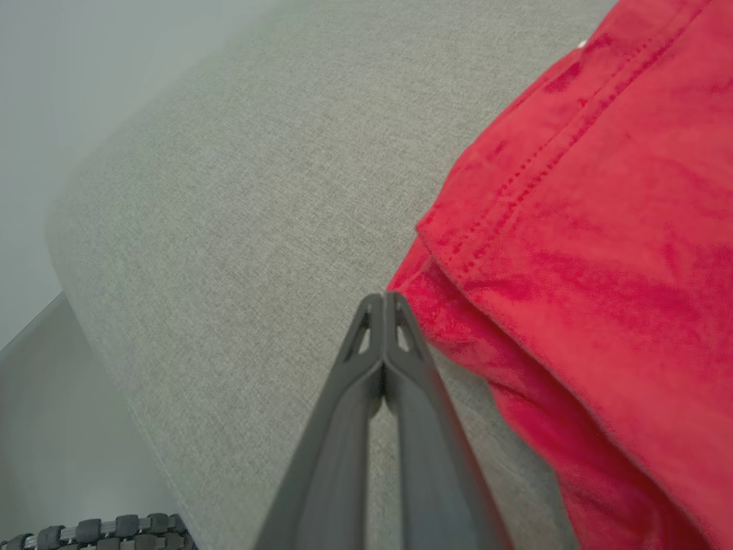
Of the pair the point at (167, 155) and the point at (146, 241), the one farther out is the point at (167, 155).
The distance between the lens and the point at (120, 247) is 11 in.
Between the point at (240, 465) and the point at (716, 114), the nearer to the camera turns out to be the point at (716, 114).
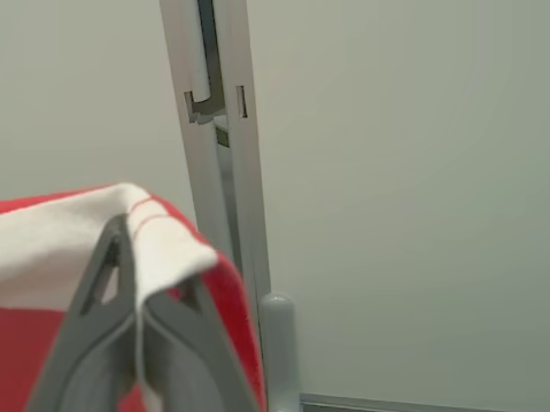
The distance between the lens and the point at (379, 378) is 30 in.
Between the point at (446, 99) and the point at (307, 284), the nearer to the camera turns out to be the point at (446, 99).
